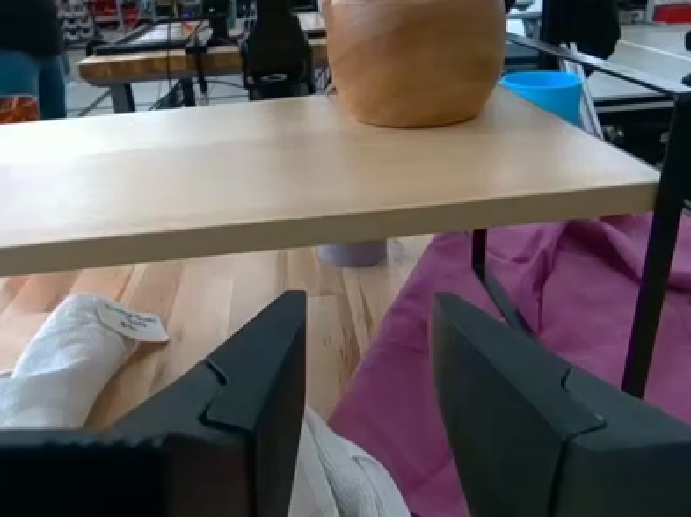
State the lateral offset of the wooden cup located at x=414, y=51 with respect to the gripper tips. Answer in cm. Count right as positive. +3.1
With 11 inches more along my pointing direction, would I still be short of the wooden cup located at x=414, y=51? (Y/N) N.
